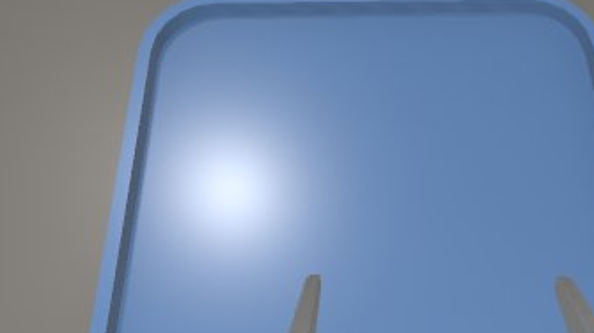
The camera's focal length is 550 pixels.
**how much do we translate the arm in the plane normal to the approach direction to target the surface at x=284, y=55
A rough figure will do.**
5 centimeters to the left, then 3 centimeters up

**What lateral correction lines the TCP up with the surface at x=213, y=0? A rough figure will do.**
8 centimeters to the left

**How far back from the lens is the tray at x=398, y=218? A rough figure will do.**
19 centimeters

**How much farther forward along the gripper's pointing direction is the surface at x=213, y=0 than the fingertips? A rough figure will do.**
10 centimeters

